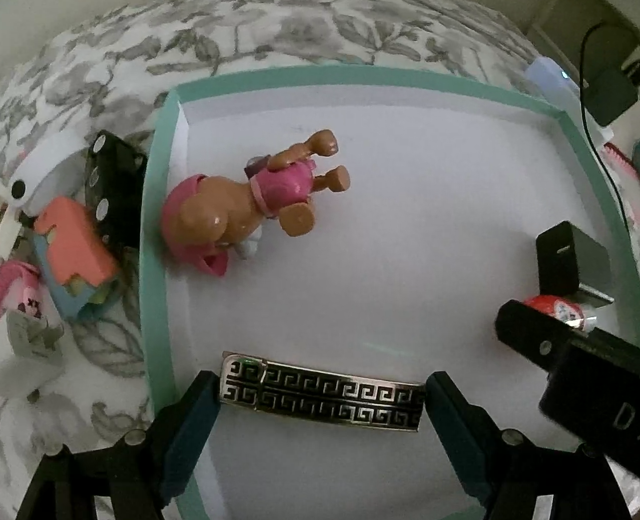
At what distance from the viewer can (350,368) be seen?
4.89 inches

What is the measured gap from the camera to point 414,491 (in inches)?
4.23

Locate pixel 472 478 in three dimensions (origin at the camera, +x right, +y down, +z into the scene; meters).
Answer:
(0.041, 0.057, 0.059)

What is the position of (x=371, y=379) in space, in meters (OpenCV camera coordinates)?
(0.019, 0.044, 0.108)

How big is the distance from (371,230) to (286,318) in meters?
0.058

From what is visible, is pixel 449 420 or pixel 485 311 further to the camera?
pixel 485 311

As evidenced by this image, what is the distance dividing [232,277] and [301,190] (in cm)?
5.1

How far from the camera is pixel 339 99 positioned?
6.69 inches

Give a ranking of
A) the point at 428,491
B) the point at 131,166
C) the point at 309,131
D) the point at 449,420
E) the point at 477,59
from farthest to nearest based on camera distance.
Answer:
the point at 477,59 → the point at 309,131 → the point at 131,166 → the point at 428,491 → the point at 449,420

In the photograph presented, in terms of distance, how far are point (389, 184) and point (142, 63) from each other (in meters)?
0.220

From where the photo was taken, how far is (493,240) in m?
0.153

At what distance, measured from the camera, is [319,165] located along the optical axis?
15.6 cm

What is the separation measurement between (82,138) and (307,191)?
7.05 inches

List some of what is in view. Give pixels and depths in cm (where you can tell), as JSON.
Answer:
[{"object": "black toy car", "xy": [115, 190], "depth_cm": 11.7}, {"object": "white charger", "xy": [17, 356]}]

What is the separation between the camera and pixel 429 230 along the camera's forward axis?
14.9 cm

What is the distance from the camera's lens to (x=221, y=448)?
0.109m

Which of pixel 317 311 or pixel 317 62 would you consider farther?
pixel 317 62

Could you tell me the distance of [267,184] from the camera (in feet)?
0.359
